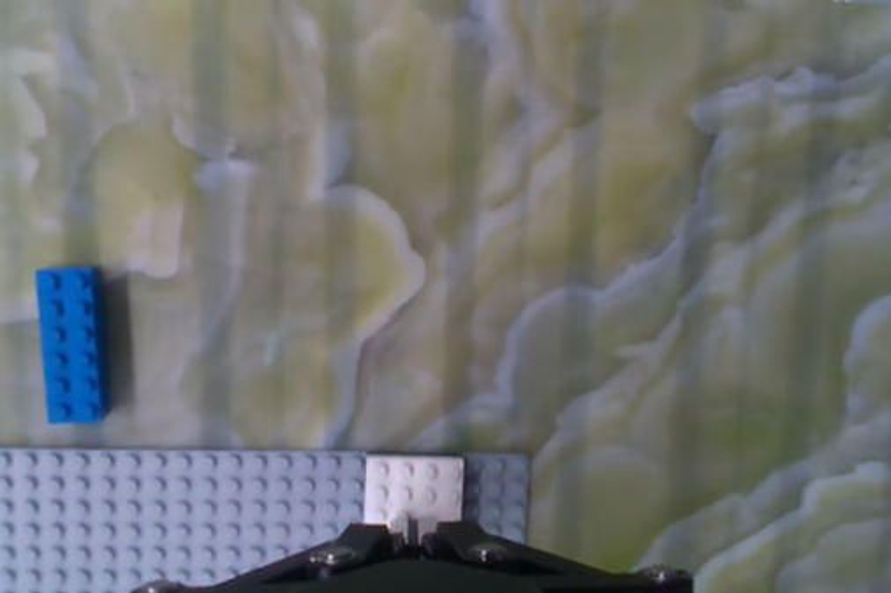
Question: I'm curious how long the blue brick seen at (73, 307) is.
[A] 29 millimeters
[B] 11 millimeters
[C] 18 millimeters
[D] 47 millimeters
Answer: [D] 47 millimeters

